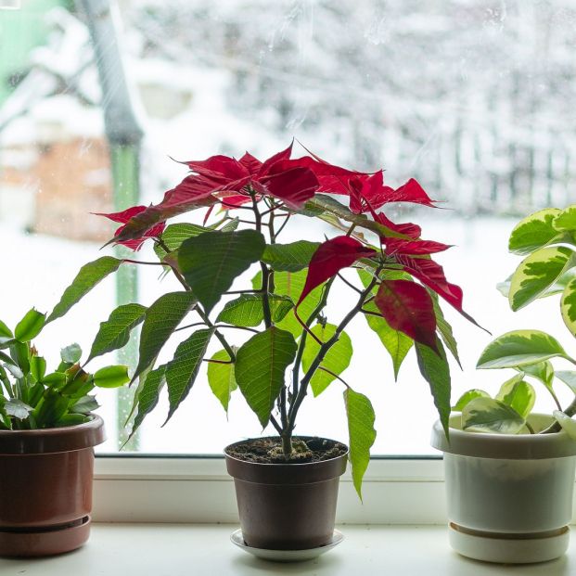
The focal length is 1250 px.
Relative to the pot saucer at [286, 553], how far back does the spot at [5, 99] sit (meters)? 0.26m.
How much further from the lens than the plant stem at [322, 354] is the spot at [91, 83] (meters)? Looks like 0.29m.
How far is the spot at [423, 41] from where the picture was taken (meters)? Roughly 1.48m from the viewpoint.
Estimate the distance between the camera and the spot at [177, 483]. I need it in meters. The camera is 1.44m from the spot at [177, 483].
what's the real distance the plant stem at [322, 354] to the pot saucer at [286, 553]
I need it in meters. ~0.21m
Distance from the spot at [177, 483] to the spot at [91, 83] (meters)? Straight line: 0.49m.
